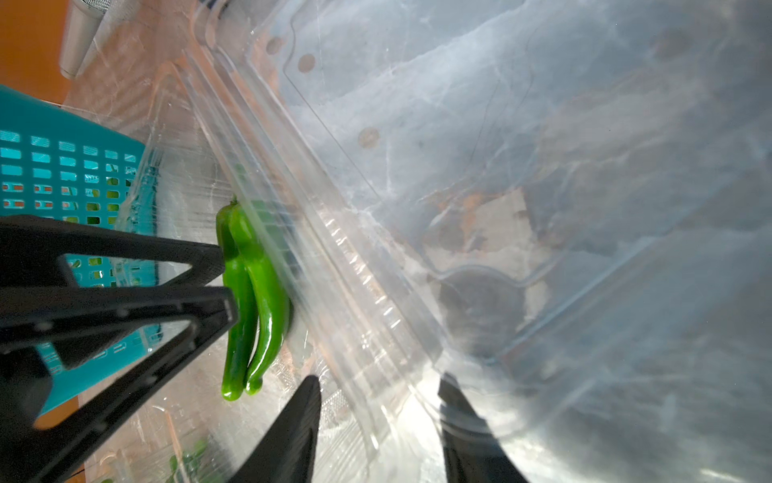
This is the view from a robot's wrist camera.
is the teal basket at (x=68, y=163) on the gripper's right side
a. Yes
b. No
b.
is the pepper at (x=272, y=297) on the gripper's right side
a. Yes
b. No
b.
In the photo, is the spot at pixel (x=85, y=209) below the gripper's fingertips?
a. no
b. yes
a.
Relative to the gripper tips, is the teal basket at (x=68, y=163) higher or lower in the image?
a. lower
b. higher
b.
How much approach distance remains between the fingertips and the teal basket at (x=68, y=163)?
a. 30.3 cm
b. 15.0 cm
b.
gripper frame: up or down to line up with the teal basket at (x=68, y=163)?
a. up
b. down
a.
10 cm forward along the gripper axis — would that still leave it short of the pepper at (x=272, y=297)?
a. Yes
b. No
b.
